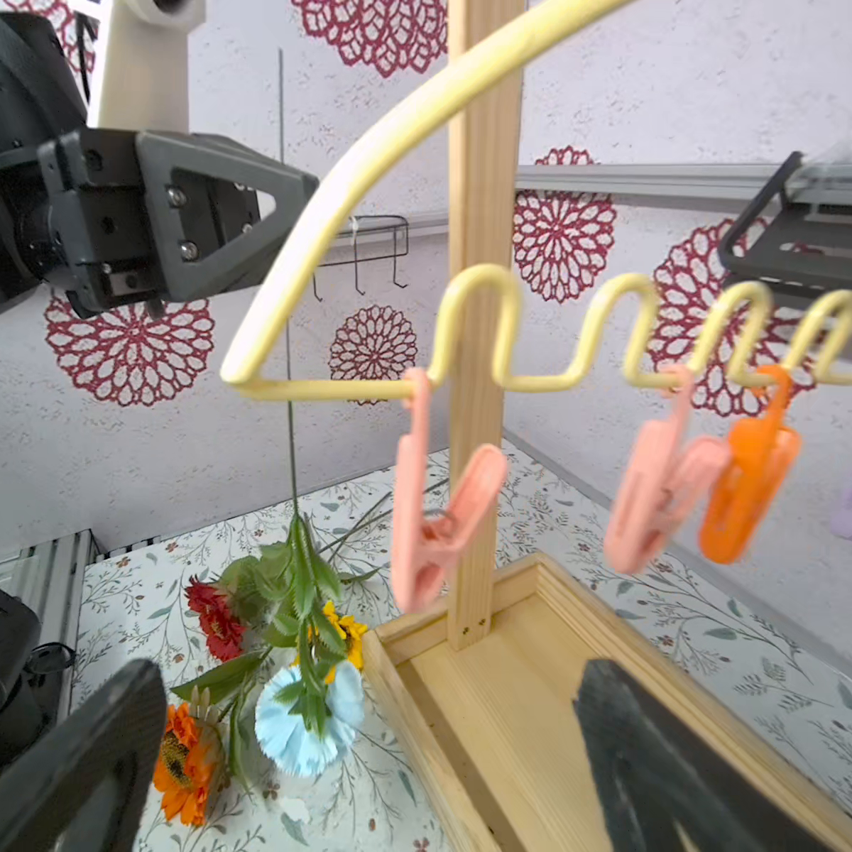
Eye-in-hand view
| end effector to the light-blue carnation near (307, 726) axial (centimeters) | 14.8 |
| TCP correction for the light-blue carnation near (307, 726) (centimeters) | 4.6 to the left, 24.6 down |
